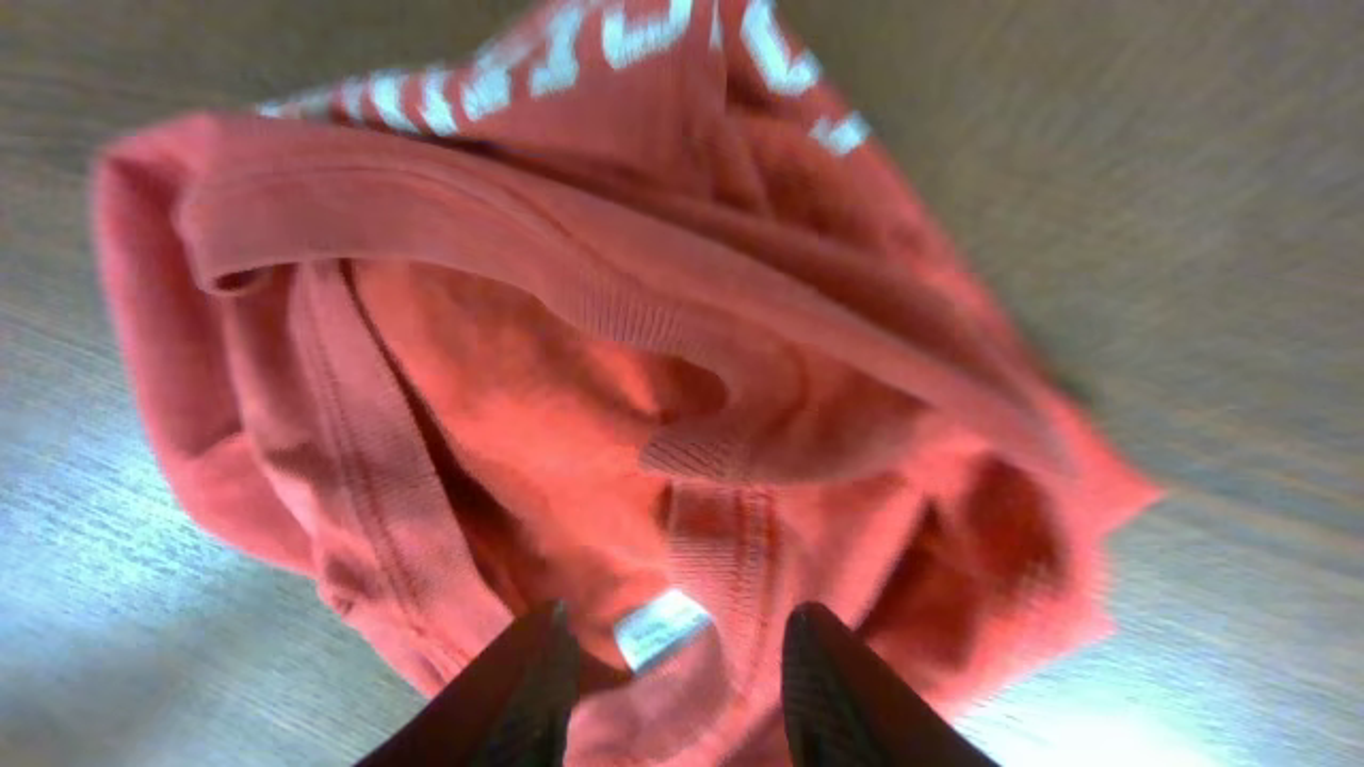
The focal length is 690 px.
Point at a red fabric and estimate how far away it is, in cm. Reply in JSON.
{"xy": [585, 352], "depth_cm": 15.6}
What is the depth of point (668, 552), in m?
0.153
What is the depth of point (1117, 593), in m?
0.183
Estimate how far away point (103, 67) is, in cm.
25.0
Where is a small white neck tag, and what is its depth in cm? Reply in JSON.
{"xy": [661, 627], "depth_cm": 16.7}
